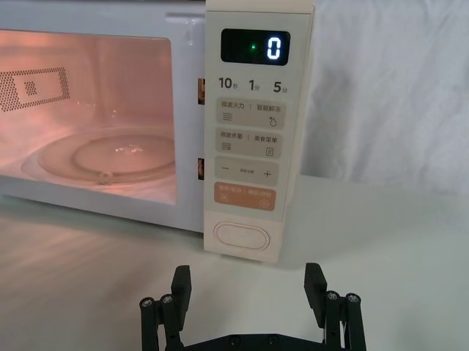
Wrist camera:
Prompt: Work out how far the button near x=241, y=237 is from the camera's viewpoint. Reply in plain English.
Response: The button near x=241, y=237 is at a depth of 29.4 centimeters.

